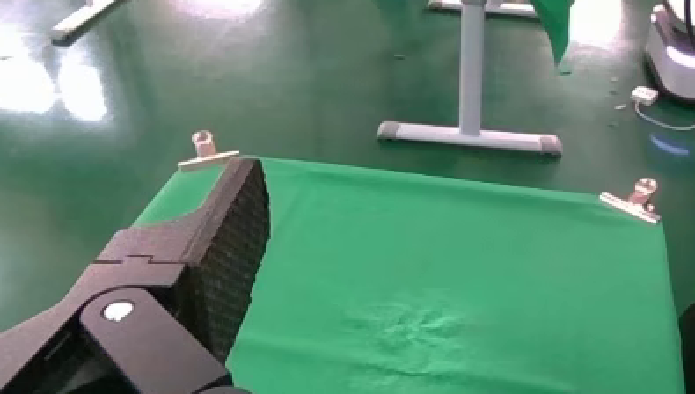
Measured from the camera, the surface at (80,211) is 209.2 cm away.
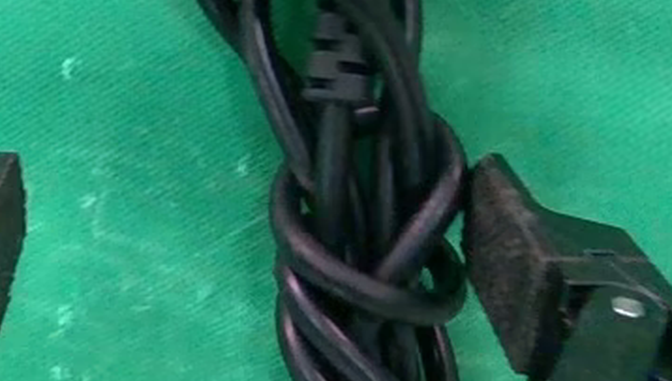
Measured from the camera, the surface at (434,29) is 18.1 cm away.
